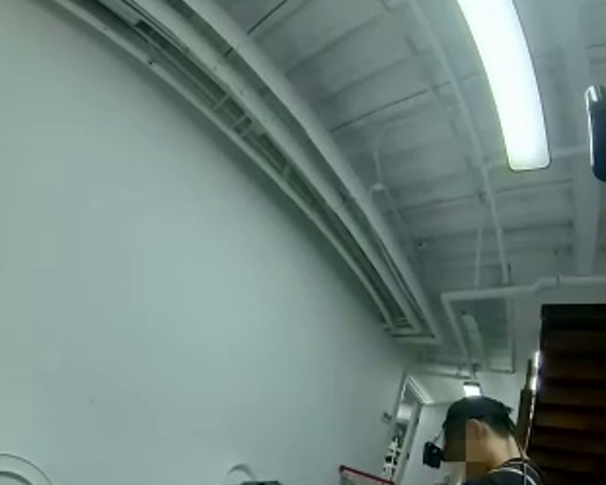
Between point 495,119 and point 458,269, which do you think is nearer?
point 495,119

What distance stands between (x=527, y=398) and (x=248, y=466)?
347.1cm

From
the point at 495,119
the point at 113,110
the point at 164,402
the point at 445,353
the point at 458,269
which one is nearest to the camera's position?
the point at 164,402

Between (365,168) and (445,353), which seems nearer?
(365,168)

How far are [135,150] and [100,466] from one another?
56.67 inches

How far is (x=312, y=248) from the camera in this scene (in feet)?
7.118

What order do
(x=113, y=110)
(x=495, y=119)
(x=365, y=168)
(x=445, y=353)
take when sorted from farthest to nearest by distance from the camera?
(x=445, y=353) > (x=365, y=168) > (x=495, y=119) > (x=113, y=110)

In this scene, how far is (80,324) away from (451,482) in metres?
3.696

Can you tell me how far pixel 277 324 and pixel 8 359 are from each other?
1.395 metres

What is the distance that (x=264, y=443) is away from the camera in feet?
4.722

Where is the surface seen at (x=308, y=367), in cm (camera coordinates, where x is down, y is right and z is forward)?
(83.3, 5.6, 187.7)

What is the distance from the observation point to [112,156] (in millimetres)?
1205

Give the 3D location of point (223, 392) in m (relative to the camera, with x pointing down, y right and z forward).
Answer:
(0.758, -0.404, 1.329)

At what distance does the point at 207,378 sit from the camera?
1.283 metres

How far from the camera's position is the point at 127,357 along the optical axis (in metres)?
1.024

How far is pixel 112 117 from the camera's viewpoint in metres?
1.248

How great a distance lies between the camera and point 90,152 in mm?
1133

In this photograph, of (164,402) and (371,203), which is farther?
(371,203)

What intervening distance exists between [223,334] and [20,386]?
3.157ft

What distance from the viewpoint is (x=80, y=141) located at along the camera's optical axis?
111.1 centimetres

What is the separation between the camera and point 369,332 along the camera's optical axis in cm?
260.7

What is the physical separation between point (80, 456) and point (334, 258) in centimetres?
207.5

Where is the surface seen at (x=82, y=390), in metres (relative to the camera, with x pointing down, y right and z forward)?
(0.527, -0.858, 0.844)
